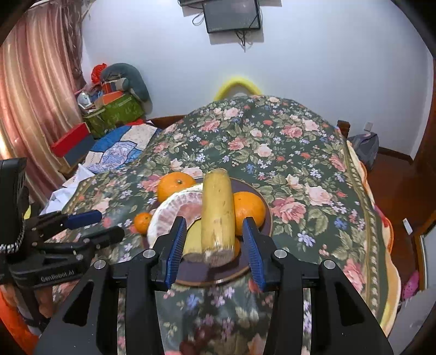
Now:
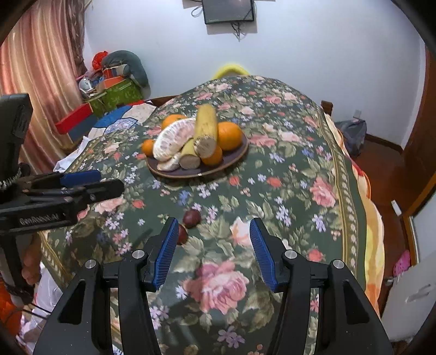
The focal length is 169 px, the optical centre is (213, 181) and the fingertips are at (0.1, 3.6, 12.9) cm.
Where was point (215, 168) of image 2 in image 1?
[231, 274]
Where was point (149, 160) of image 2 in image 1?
[146, 239]
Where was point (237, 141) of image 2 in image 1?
[260, 222]
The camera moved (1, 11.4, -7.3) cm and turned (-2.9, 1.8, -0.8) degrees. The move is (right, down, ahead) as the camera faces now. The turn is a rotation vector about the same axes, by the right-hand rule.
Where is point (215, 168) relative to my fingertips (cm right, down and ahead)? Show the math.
Match in image 1: (231, 274)
Lens distortion: significant, but it mostly cancels in the depth
Without the rotation = (231, 274) rotated by (2.9, -1.8, 0.8) degrees = (224, 263)
Parallax in y = 263 - 168 = 95 px
Pixels from centre = 263 - 181 = 82 px
Depth = (focal length * move down - pixels from centre * move ahead) / parallax = (169 * 11.4 - 82 * (-7.3)) / 95 = (1926.6 - (-598.6)) / 95 = 2525.2 / 95 = 26.6 cm
Right of the camera: about 0.4 cm
Down from the camera: about -1.9 cm
From the fingertips = (right, down, depth) - fingertips = (0.4, -1.9, 26.6) - (0.1, 3.6, 12.9) = (0.3, -5.5, 13.7) cm
Would the fingertips close on that exact spot? no
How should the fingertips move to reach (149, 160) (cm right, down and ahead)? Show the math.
Match in image 1: (146, 239)
Lens distortion: too large to triangulate
Depth by eye: about 29.5 cm
Right of the camera: about -11.7 cm
Down from the camera: about -3.8 cm
From the fingertips = (right, down, depth) - fingertips = (-11.7, -3.8, 29.5) - (0.1, 3.6, 12.9) = (-11.8, -7.4, 16.6) cm
Would the fingertips close on that exact spot? no
